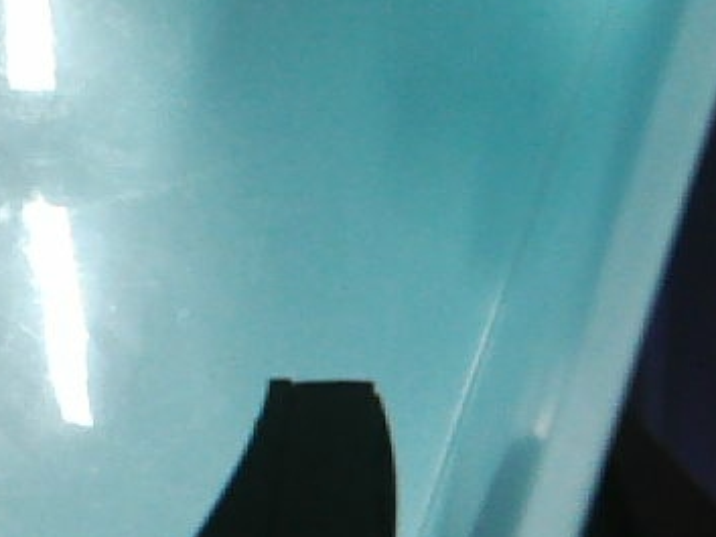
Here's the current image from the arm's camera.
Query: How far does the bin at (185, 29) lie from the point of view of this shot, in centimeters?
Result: 19.4
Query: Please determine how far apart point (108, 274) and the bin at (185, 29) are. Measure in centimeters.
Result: 4.9
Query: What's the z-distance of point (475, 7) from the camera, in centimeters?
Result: 19.6
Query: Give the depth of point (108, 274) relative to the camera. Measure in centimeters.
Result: 19.3
